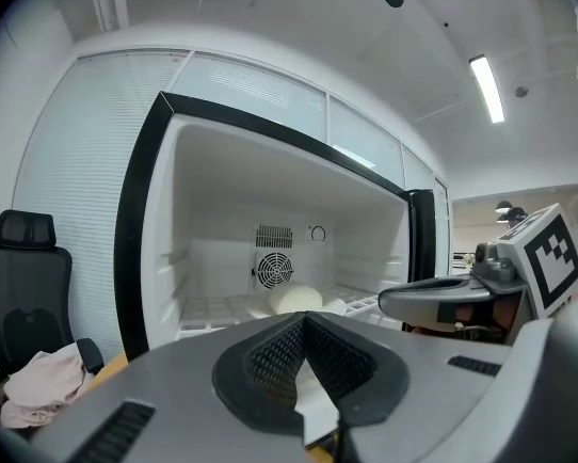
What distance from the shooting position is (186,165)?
15.0cm

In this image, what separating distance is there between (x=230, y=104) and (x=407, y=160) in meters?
1.95

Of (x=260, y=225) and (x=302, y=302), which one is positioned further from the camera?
(x=260, y=225)

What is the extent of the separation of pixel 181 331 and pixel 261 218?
9.76 inches

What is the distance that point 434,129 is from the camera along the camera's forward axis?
212.7 cm

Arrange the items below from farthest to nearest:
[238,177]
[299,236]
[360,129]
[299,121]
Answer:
[360,129] → [299,121] → [299,236] → [238,177]

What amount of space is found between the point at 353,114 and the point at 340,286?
5.030ft

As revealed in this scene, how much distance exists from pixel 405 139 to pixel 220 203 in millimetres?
2365

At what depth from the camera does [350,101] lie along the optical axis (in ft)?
3.96

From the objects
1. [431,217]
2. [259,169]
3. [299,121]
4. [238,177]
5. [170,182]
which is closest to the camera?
[170,182]

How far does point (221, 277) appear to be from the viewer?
29.6 cm

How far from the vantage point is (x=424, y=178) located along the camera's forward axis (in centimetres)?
177.6

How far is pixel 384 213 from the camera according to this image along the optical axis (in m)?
0.30

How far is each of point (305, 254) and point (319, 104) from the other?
4.175 feet

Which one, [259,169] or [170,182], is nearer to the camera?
[170,182]

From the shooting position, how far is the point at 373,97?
139.4 centimetres

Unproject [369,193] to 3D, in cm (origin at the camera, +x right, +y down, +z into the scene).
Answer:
(12.5, -6.0, 23.0)

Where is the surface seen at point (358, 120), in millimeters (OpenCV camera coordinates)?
(625, -1044, 1235)

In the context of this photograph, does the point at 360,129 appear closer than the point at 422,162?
Yes

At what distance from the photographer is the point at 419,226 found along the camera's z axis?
247 millimetres

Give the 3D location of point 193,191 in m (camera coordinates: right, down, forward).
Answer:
(-0.150, -0.063, 0.234)

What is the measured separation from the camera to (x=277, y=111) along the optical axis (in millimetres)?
910

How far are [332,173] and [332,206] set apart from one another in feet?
0.47
